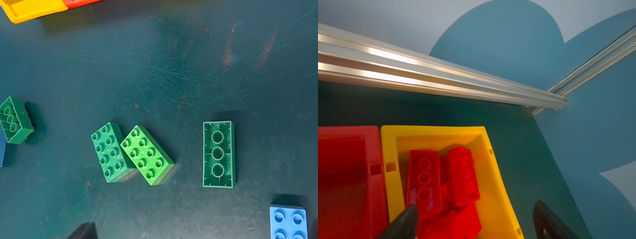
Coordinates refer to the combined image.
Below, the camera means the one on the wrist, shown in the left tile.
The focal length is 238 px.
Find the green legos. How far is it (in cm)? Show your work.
Position in the image: (111, 153)
Edges: (101, 126), (121, 177)
Size in the image = √((121 − 101)² + (177 − 126)²) = 55 px
Physical size ≈ 6.6 cm
Depth = focal length × physical size ÷ size in the image = 238 × 6.6 ÷ 55 = 28.6 cm
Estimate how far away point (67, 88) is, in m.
0.366
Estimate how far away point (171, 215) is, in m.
0.271
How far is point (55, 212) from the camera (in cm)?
31.9
